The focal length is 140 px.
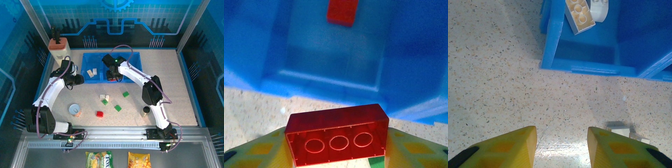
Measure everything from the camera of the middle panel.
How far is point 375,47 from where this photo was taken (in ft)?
0.576

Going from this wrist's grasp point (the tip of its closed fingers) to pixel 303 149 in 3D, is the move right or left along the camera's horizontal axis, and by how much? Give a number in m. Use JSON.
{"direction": "left", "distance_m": 0.022}

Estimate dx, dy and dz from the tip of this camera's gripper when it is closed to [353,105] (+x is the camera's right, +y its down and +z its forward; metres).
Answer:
(0.015, -0.015, 0.044)

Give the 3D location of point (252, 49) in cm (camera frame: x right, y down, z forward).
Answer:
(-6.8, -2.9, 10.9)

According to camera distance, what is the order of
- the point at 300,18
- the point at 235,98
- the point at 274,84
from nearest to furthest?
the point at 274,84, the point at 300,18, the point at 235,98

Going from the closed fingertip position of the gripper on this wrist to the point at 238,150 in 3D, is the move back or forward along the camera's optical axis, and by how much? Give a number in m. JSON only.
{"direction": "back", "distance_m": 0.029}

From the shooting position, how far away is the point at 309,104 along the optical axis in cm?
19.5

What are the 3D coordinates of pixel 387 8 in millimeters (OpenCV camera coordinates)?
(63, -95, 167)

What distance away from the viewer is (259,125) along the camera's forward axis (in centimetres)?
20.1

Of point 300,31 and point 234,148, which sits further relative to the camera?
point 300,31

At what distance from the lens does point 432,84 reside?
3.36 inches

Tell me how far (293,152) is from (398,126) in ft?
0.542

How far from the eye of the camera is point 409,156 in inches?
2.29

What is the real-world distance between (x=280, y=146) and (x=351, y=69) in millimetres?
133

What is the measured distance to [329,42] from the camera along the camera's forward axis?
17.5 centimetres

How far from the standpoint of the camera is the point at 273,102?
0.195 m

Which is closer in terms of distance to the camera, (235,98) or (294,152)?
(294,152)

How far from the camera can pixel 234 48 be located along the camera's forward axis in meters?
0.092

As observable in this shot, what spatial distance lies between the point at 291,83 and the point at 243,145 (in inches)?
3.00

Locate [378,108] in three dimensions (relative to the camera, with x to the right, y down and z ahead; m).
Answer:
(0.028, 0.016, 0.091)

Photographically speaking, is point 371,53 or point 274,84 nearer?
point 274,84

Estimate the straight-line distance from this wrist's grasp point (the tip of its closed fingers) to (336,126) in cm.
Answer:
1.7

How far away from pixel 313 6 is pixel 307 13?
0.040 ft

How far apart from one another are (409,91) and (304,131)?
8.5cm

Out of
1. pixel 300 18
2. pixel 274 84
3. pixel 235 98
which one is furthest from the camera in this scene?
pixel 235 98

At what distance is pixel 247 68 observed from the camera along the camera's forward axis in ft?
0.350

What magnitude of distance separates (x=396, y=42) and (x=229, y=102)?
23.6 centimetres
